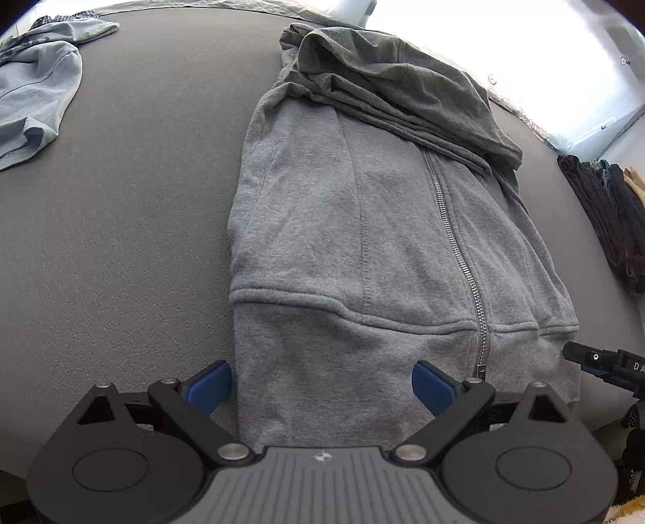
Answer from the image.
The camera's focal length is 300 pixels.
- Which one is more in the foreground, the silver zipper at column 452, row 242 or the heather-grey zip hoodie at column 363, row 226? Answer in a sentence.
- The silver zipper at column 452, row 242 and the heather-grey zip hoodie at column 363, row 226 differ in depth, and the closer of them is the heather-grey zip hoodie.
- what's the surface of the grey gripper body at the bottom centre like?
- it has raised vertical ridges running along it.
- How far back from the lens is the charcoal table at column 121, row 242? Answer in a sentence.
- The camera sees the charcoal table at column 121, row 242 at a depth of 17.0 cm.
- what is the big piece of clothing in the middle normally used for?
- wearing to keep warm
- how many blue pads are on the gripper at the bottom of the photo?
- two
